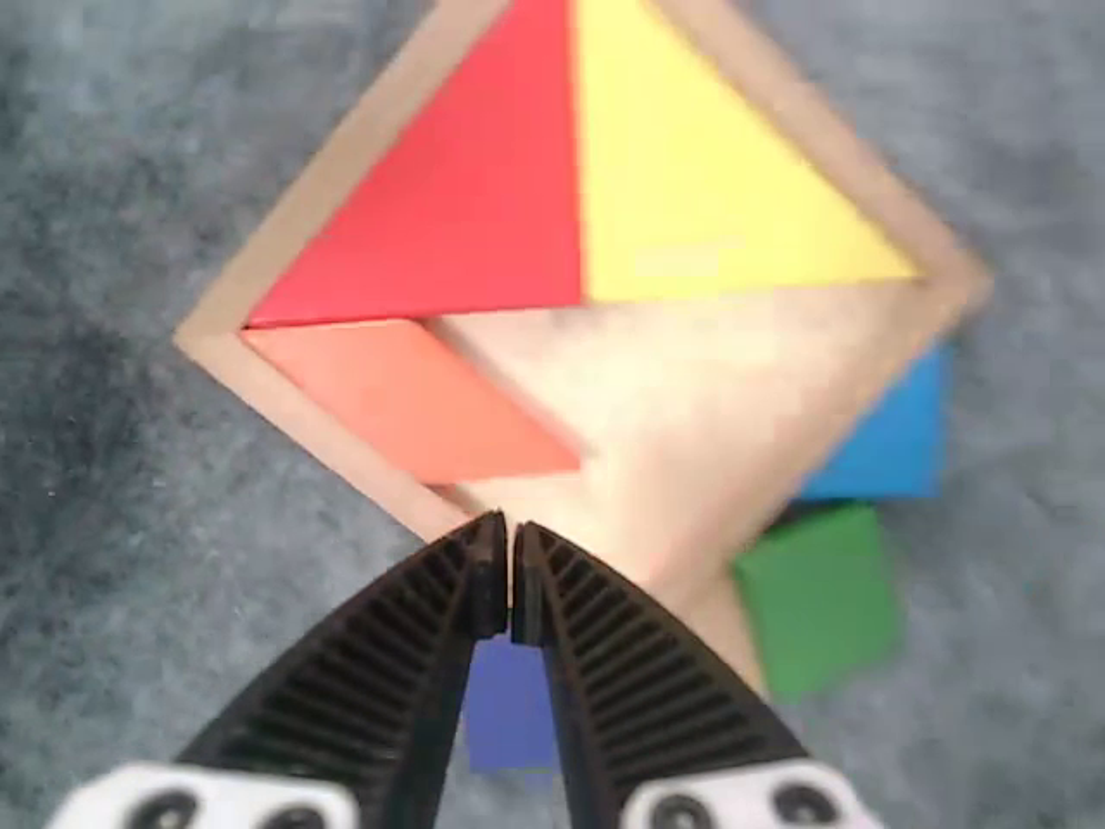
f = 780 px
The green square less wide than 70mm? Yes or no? yes
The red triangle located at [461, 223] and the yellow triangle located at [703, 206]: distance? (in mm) 51mm
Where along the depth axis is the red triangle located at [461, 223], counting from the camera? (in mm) 163mm
